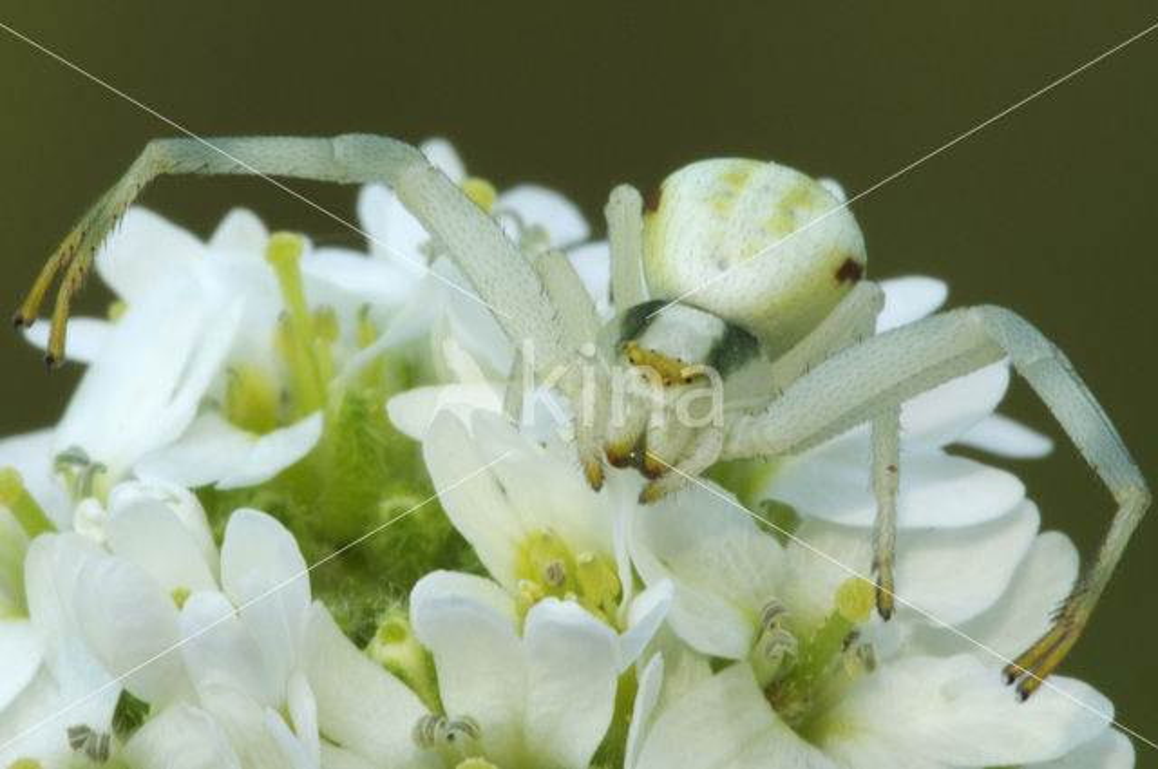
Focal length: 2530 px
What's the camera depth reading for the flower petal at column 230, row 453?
4.4 cm

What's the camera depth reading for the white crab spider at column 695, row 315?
4.5 cm

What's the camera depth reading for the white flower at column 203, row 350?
4.5 cm

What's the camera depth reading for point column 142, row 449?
4.4 cm

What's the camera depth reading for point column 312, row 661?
4.0 cm

